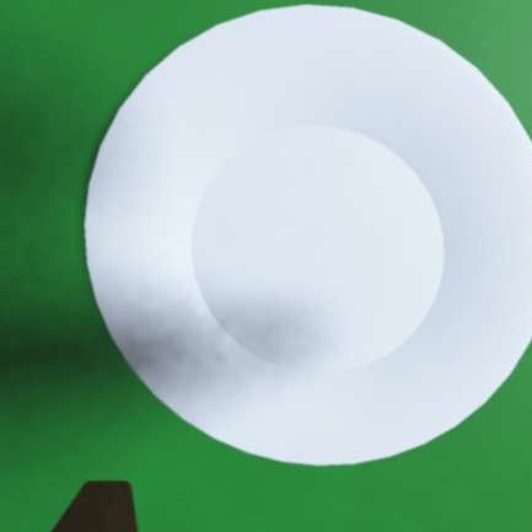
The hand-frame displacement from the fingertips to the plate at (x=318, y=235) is 7 mm to the left, 30 mm up and 130 mm forward.
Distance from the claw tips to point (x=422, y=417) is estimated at 132 mm.
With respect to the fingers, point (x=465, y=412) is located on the right.
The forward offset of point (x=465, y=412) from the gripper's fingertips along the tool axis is 115 mm.
